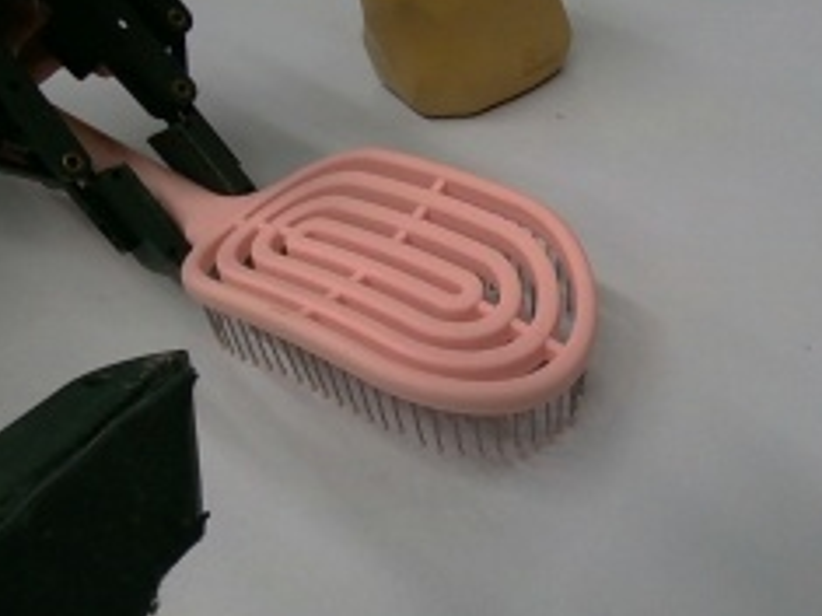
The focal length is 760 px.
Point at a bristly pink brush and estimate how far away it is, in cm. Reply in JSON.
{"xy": [390, 278], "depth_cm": 19.8}
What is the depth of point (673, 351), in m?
0.213
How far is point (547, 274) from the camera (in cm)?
19.5
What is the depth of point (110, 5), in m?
0.226
